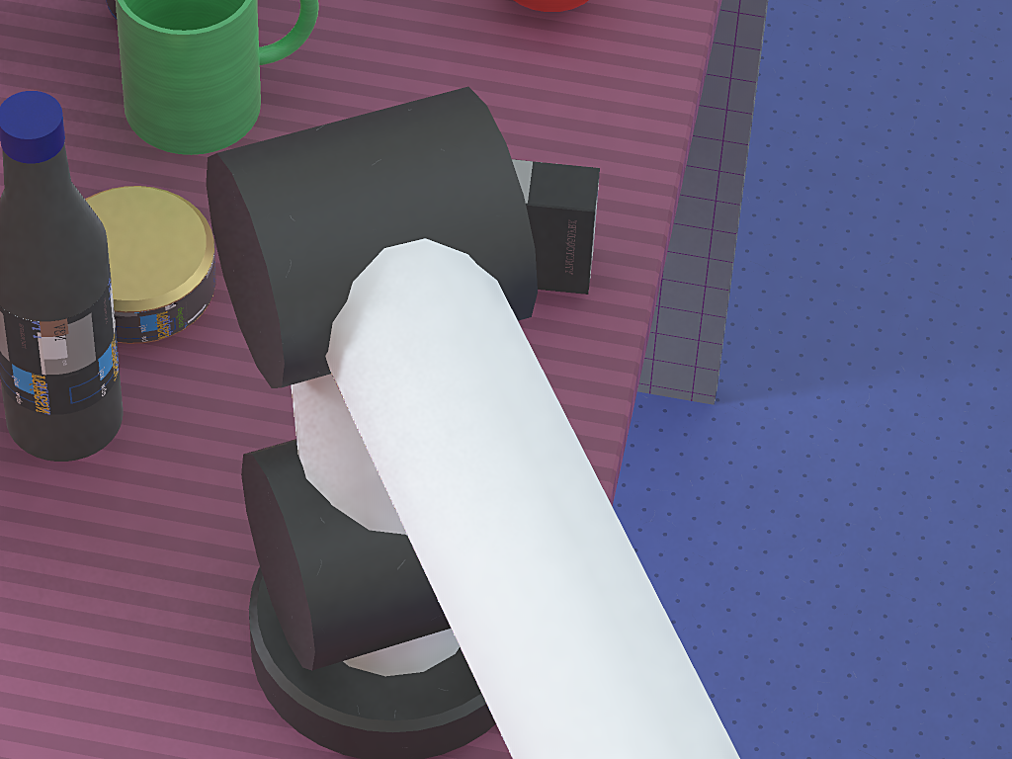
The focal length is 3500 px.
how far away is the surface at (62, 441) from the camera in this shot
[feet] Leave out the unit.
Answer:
5.8
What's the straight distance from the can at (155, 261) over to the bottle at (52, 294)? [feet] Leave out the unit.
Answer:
0.5
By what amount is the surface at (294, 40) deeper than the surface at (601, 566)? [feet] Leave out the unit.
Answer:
1.7
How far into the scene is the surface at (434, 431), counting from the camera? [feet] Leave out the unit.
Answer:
4.7
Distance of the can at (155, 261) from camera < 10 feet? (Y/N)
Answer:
Y
